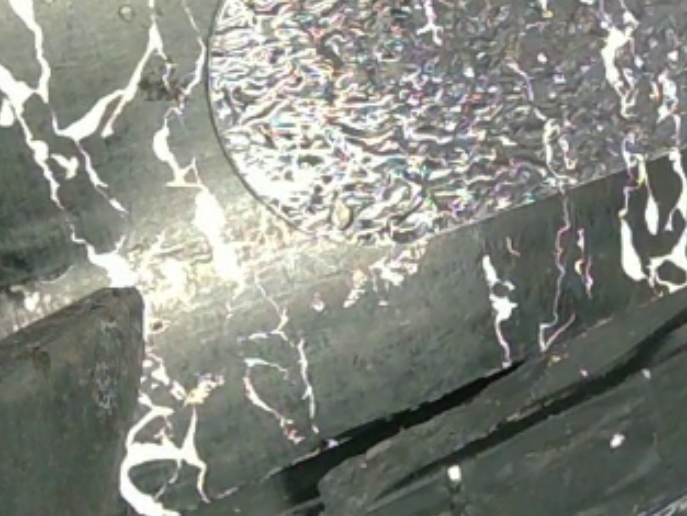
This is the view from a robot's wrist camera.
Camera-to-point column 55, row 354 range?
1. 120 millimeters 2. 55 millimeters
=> 1
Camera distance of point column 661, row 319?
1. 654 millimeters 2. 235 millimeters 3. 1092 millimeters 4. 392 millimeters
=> 4
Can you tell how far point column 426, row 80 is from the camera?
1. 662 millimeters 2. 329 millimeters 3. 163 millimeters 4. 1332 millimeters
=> 2
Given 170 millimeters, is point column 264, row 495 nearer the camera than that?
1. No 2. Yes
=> 1
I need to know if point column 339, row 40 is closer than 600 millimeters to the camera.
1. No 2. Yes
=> 2
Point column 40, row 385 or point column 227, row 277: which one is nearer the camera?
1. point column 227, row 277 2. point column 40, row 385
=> 2
